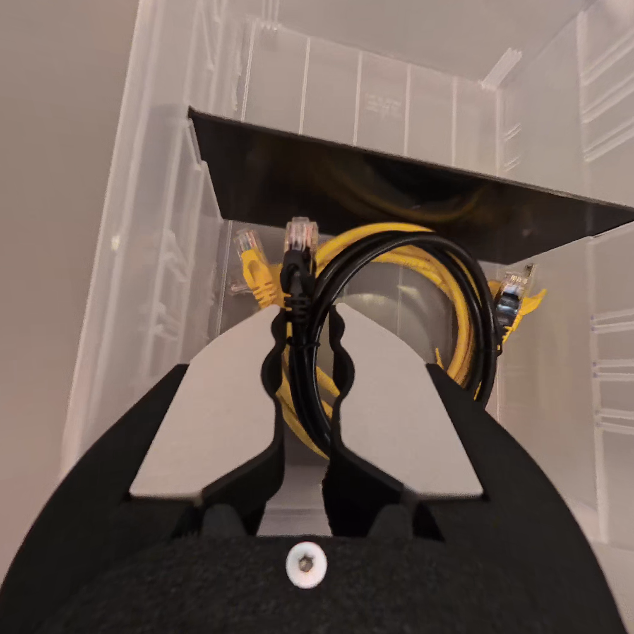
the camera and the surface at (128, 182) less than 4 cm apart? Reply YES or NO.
NO
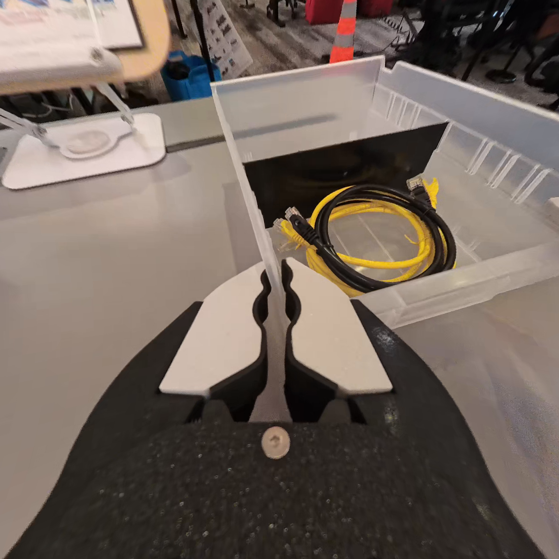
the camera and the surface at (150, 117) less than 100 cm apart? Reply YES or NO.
YES
